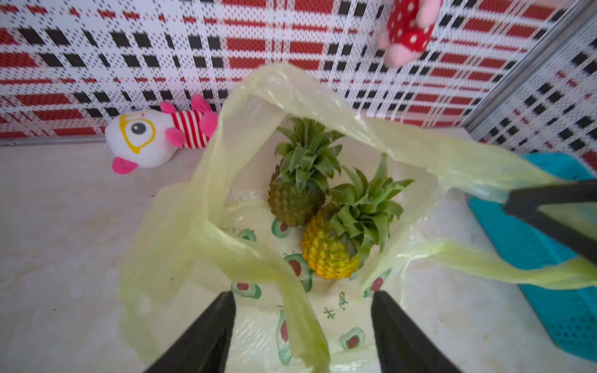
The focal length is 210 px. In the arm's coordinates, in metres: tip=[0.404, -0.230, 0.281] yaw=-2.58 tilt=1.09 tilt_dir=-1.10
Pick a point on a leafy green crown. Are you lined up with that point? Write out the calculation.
Leafy green crown: pixel (309, 162)
Going straight down, the gripper lands at: (272, 329)
Error right in the picture ≈ 0.023 m
Error up in the picture ≈ 0.143 m
Picture right, in the arm's axes = (cos(yaw), sin(yaw)) = (cos(-2.58), sin(-2.58)) = (-0.846, -0.533)
Picture up, in the arm's axes = (-sin(yaw), cos(yaw)) = (0.533, -0.846)
Move = error right × picture right + error up × picture up = 0.023 × (-0.846, -0.533) + 0.143 × (0.533, -0.846) = (0.057, -0.133) m
Goal = tip + move = (0.404, -0.230) + (0.057, -0.133) = (0.461, -0.363) m
Distance to move = √(0.057² + (-0.133)²) = 0.145 m
Lined up (within 0.02 m)? 0.145 ≥ 0.02, so no
